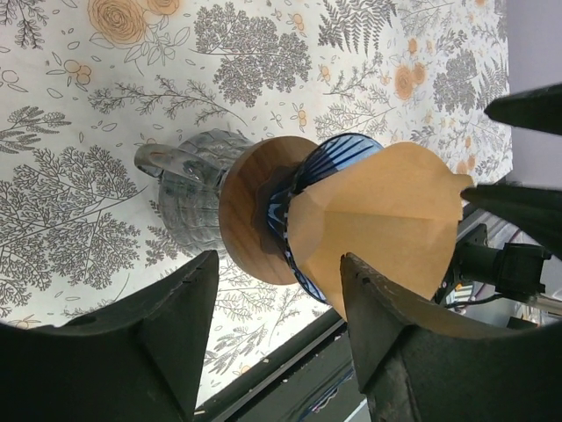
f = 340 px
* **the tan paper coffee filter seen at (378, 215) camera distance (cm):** 17
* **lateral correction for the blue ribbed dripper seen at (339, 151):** right
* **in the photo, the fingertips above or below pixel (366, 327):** above
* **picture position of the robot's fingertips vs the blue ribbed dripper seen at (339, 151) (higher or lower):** lower
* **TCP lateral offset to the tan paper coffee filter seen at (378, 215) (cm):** 5 to the right
